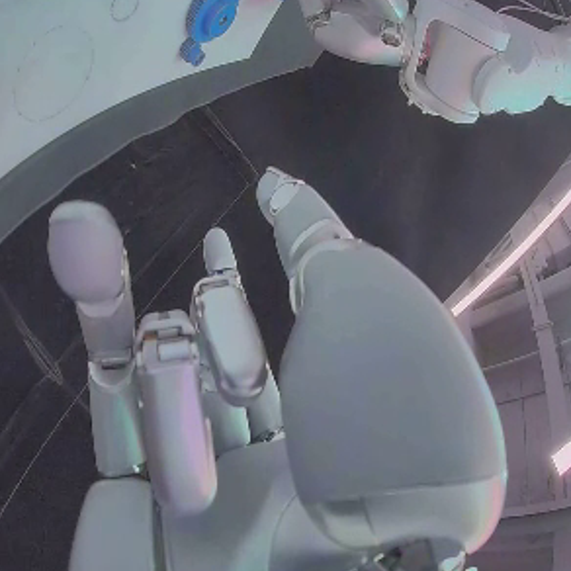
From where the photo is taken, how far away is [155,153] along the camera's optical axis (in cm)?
77.6

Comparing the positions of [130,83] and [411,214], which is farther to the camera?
[411,214]

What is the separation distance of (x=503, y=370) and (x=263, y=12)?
115.74 inches

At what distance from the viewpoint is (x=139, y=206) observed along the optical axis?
72.8cm

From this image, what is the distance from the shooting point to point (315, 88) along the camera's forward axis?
35.27 inches

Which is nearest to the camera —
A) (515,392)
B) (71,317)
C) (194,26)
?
(194,26)

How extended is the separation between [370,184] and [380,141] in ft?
0.485

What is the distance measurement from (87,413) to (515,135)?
5.749ft

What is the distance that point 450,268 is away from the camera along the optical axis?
109.3 cm

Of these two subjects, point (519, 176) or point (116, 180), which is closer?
point (116, 180)

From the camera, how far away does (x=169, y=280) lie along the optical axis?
76.0cm

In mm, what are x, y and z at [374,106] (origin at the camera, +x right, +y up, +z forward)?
(341, 557, 893)

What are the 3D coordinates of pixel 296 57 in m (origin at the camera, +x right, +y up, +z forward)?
(0.022, 0.436, 0.538)

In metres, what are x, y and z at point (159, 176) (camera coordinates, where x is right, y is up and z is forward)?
(-0.415, 0.283, 0.779)

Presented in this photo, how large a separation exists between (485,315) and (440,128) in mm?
1882

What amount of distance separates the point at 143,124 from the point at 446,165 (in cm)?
110.6

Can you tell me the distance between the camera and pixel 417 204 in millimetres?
1015

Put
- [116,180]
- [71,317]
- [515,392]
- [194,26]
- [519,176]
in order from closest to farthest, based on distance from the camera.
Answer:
[194,26], [71,317], [116,180], [519,176], [515,392]

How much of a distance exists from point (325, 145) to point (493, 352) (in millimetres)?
2352

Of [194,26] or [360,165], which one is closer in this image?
[194,26]

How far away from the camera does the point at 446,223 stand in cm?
102.2

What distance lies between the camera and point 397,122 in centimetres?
90.5

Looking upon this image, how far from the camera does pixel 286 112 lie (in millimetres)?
946
